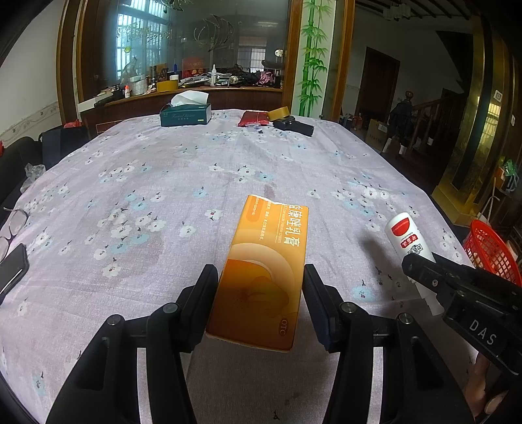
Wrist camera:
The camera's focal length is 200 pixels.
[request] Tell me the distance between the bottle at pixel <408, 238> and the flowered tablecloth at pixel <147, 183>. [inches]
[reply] Approx. 13.2 inches
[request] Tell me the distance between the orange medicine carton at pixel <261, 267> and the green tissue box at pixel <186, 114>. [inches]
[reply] Approx. 21.3 inches
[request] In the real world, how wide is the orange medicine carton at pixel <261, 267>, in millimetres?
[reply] Approx. 45 millimetres
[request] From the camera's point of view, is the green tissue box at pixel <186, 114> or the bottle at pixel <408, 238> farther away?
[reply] The green tissue box
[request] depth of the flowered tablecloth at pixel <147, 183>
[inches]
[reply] Approx. 10.7 inches
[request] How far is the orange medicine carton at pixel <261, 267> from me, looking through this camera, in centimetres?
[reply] Approx. 11.2 centimetres
